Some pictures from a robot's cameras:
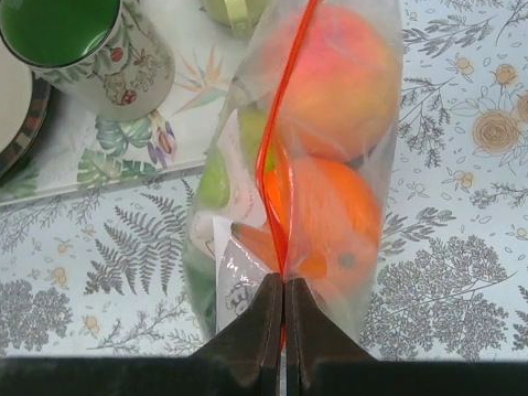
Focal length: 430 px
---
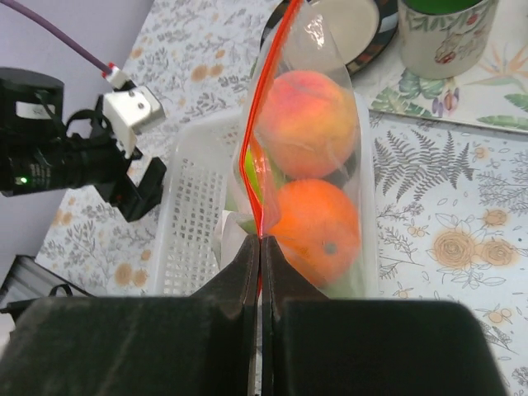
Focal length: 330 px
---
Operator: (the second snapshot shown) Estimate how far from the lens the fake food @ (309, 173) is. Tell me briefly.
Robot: 0.168 meters or so.
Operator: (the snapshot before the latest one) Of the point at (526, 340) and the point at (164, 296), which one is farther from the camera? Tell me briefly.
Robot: That would be the point at (164, 296).
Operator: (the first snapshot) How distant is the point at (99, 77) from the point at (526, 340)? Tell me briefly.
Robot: Roughly 0.410 meters in a straight line.
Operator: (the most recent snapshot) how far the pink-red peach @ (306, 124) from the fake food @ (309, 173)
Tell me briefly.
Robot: Best guess: 0.025 meters.
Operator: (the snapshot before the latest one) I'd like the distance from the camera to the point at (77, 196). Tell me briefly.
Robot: It's about 0.443 meters away.
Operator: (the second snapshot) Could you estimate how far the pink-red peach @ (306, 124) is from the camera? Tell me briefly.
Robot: It's 0.168 meters away.
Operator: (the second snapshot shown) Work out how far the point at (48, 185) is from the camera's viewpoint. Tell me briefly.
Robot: 0.337 meters from the camera.
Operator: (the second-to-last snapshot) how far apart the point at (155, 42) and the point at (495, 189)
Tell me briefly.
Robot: Best guess: 0.326 meters.
